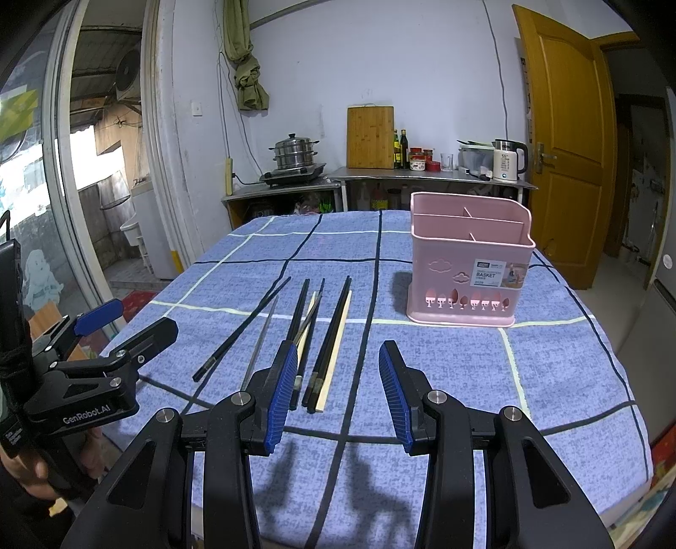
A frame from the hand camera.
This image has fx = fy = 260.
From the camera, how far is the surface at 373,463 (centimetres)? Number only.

16

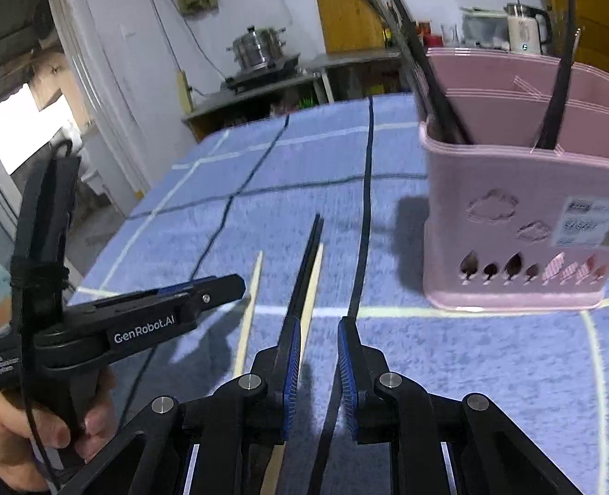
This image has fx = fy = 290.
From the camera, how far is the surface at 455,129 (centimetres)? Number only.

12

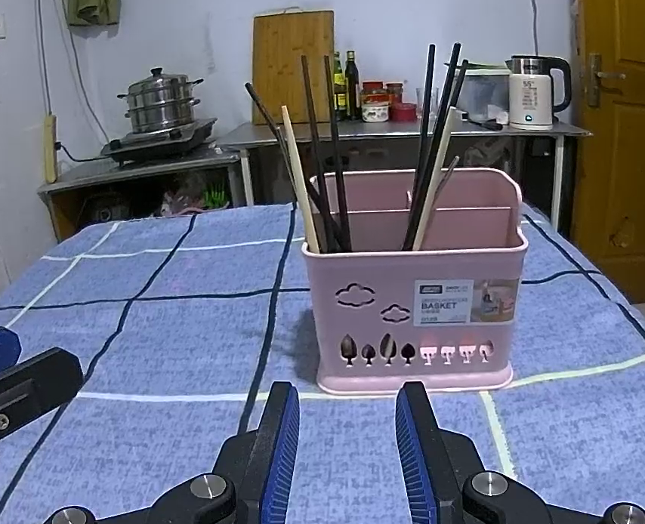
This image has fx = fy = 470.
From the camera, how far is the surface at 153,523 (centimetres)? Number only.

7

